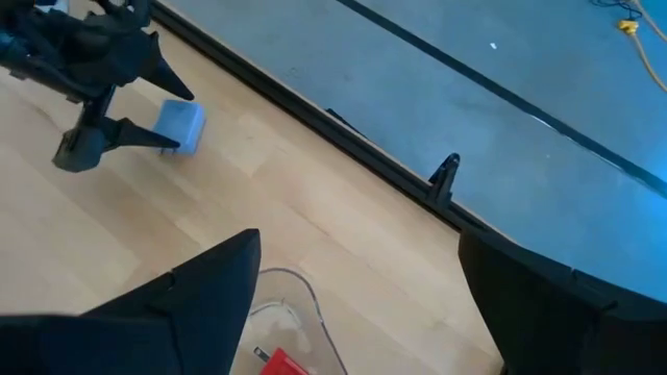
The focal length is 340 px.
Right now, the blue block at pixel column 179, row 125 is three hundred forty-six millimetres from the gripper tips.
